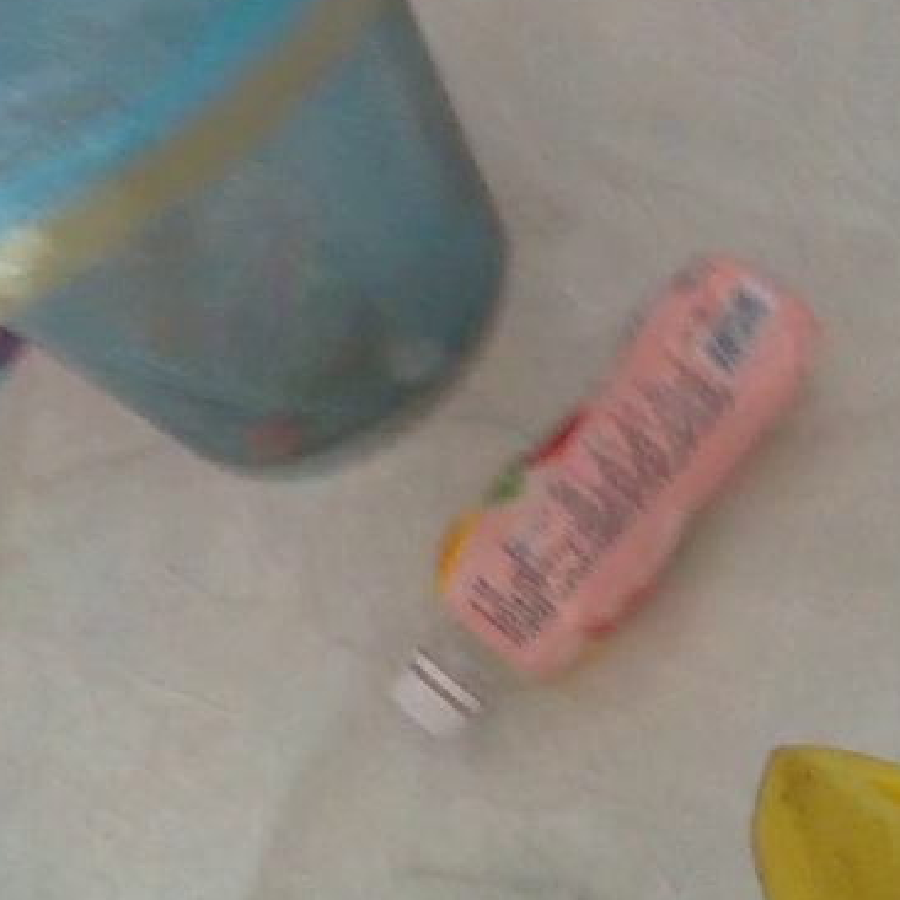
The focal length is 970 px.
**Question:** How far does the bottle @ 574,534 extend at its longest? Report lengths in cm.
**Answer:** 20.9 cm

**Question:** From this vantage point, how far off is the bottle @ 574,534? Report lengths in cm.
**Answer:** 34.5 cm

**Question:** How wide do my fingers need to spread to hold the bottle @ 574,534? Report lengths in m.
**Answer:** 0.063 m

